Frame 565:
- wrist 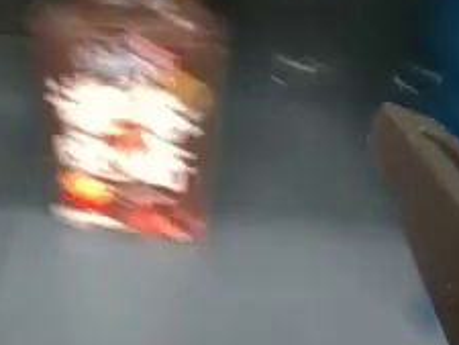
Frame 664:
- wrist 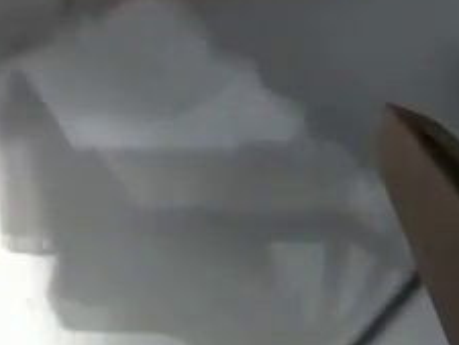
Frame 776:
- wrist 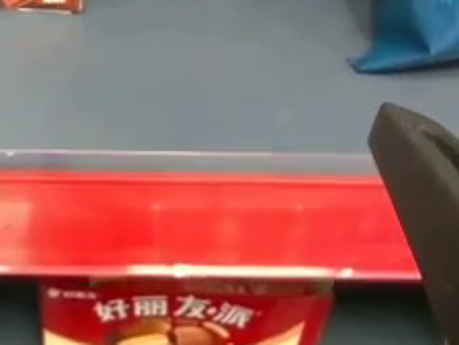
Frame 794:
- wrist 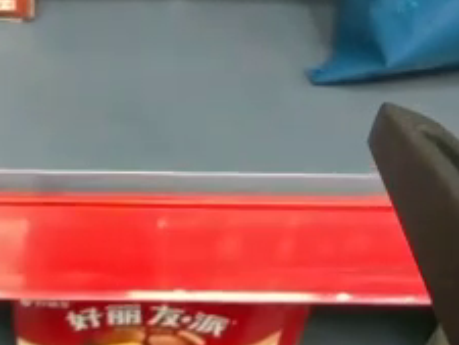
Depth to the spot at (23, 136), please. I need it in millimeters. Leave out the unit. 252
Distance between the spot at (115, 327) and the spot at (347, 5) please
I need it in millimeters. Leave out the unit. 389
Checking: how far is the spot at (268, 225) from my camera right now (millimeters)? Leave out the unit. 250
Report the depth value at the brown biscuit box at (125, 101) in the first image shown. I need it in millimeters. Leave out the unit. 390
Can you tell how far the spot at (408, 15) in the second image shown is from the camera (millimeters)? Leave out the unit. 213
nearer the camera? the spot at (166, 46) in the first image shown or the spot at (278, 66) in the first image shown spot at (166, 46) in the first image shown
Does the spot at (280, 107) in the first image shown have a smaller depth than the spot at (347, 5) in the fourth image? No.
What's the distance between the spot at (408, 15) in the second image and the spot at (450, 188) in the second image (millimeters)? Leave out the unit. 118
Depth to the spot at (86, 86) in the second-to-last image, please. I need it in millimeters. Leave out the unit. 290
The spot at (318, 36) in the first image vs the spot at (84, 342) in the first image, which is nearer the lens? spot at (84, 342) in the first image
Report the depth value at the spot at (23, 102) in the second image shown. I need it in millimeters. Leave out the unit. 188
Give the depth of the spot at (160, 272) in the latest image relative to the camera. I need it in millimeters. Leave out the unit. 248
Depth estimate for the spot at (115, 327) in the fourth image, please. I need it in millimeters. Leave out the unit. 604
